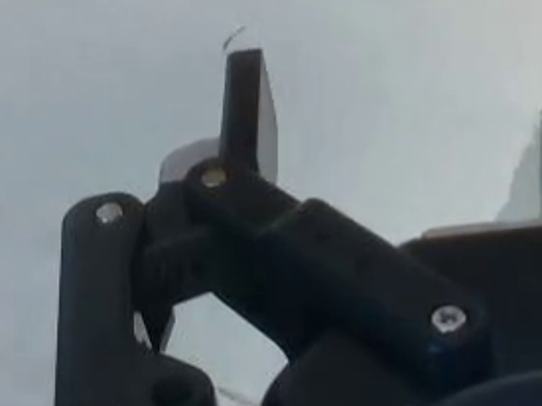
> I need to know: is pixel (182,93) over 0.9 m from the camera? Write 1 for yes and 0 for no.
0
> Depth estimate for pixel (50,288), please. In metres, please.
0.714 m
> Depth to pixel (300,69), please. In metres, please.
0.574 m
